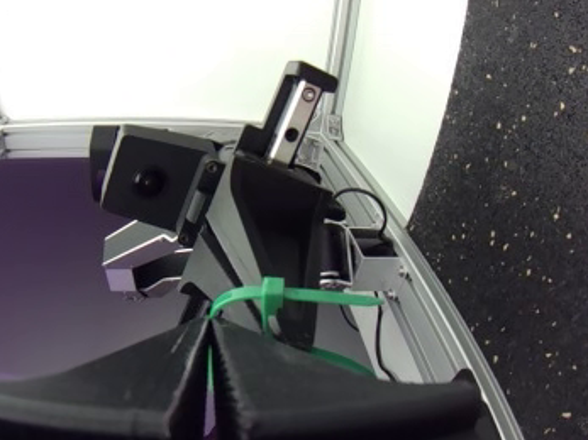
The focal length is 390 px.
Would you say the surface at column 304, row 27 lies more than 1600 millimeters from where the camera is? Answer: No.
Estimate depth: the surface at column 43, row 154. Answer: About 687 millimeters.
Please tell me the depth of the surface at column 387, row 60 as seen from the camera. Answer: About 580 millimeters.
The surface at column 387, row 60 to the surface at column 165, row 29, how far? Answer: About 415 millimeters.
